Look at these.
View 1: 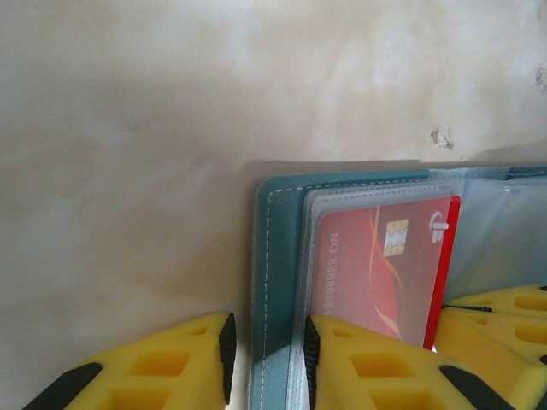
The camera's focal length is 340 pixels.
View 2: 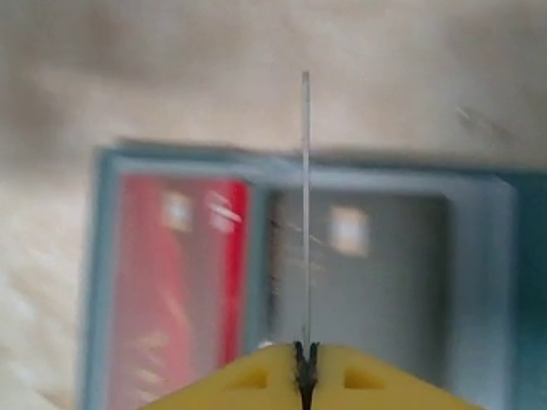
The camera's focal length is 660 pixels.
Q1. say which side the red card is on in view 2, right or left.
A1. left

